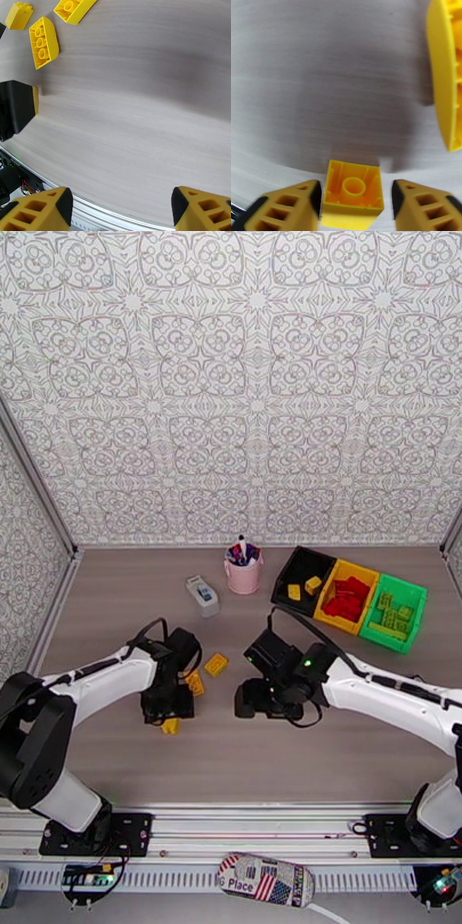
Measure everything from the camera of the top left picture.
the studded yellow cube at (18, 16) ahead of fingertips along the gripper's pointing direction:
15.3 cm
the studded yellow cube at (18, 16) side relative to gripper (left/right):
left
